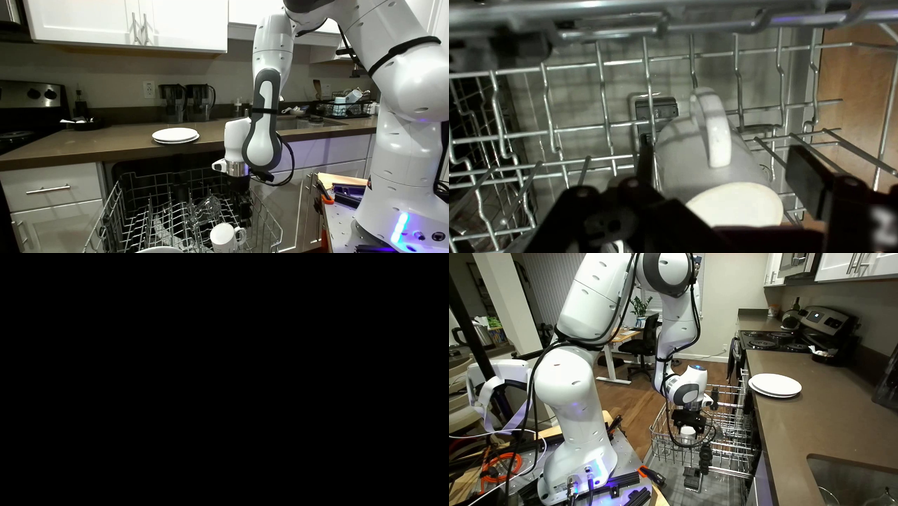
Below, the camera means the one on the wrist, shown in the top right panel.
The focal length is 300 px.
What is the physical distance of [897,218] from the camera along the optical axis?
0.307 feet

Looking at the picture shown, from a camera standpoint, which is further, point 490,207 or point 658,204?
point 490,207

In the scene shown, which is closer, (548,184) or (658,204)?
(658,204)

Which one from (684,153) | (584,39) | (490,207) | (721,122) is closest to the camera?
(584,39)

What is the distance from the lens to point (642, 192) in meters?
0.116

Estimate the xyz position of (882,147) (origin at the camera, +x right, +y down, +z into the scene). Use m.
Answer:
(0.188, 0.019, 0.277)

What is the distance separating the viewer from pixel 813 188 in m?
0.151

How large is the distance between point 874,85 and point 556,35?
1.073 meters

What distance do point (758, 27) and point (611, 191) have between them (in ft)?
0.290

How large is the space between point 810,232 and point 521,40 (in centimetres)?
11.3

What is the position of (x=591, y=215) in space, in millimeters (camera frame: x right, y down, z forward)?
(-30, 32, 110)

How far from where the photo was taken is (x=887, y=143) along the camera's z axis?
1.023 metres

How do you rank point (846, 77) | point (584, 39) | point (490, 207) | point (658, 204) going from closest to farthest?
point (658, 204)
point (584, 39)
point (490, 207)
point (846, 77)

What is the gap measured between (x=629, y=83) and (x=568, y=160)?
0.420m

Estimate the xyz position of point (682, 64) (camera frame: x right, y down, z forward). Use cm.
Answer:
(2.0, -13.8, 68.3)

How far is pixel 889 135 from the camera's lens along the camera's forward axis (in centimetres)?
101.5

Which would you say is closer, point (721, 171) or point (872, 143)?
point (721, 171)

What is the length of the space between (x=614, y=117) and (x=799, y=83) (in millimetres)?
427

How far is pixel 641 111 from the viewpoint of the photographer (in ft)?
2.249

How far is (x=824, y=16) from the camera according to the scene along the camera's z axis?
12.6cm

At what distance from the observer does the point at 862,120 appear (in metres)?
0.989

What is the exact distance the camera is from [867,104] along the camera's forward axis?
0.971 m

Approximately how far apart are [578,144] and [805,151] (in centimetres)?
65.4
